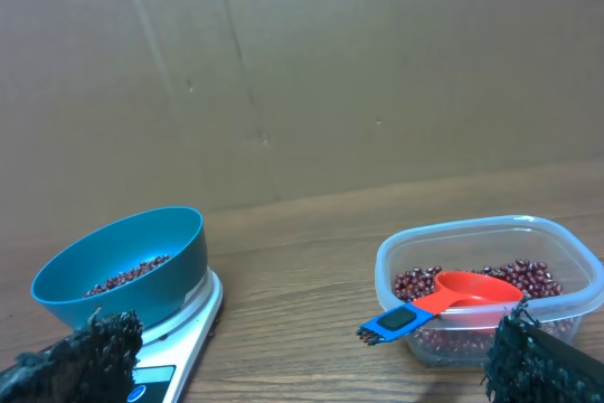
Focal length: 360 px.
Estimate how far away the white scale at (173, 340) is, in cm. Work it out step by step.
Actual size ≈ 5.2 cm
Edges: (152, 326), (200, 350)
Size in pixels = √((200 − 152)² + (350 − 326)²) = 54 px
Depth = focal length × actual size ÷ size in pixels = 360 × 5.2 ÷ 54 = 34.7 cm
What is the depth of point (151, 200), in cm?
69.6
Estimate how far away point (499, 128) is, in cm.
56.3
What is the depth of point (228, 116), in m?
0.61
